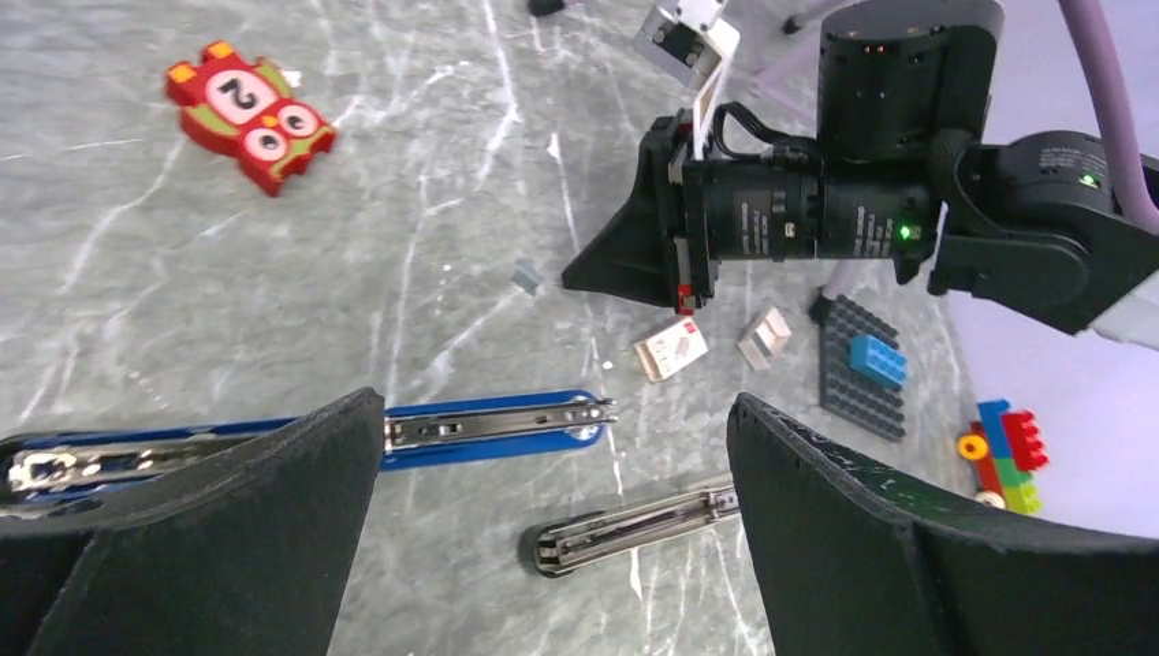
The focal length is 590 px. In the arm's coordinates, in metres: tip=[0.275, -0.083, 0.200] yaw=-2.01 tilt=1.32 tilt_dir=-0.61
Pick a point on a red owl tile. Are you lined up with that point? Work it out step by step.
Red owl tile: at (248, 122)
Going straight down, the gripper lands at: (348, 479)
Error right in the image ≈ -0.082 m
Error up in the image ≈ 0.165 m
Image right, in the arm's axes = (cos(yaw), sin(yaw)) = (cos(-2.01), sin(-2.01)) = (-0.425, -0.905)
Image up, in the arm's axes = (-sin(yaw), cos(yaw)) = (0.905, -0.425)
Move = error right · image right + error up · image up = -0.082 · (-0.425, -0.905) + 0.165 · (0.905, -0.425) = (0.184, 0.004) m
Target = tip + move = (0.275, -0.083) + (0.184, 0.004) = (0.459, -0.079) m
Distance to move = √(0.184² + 0.004²) = 0.184 m
Lined up (within 0.02 m)? 0.184 ≥ 0.02, so no
